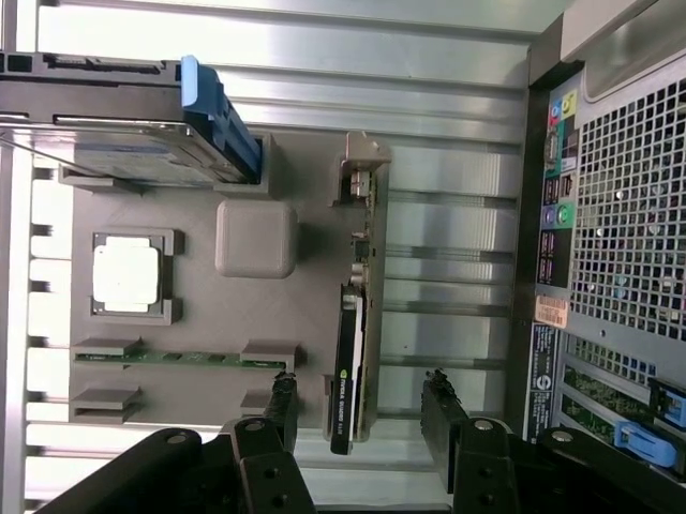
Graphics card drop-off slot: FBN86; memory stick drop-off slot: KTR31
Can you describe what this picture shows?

A black robot gripper is above a grey board holding computer parts such as a hard drive, a processor, a memory stick and a graphics card, with an open-sided computer case with a metal grille on the right.

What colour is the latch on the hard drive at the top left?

Blue

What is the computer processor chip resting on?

The processor chip is sitting in a square holder on the grey board.

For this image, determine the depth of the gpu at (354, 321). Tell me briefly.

It's 22.4 cm away.

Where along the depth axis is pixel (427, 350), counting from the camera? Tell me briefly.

The depth is 30.7 cm.

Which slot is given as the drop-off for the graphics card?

The graphics card drop-off slot is FBN86.

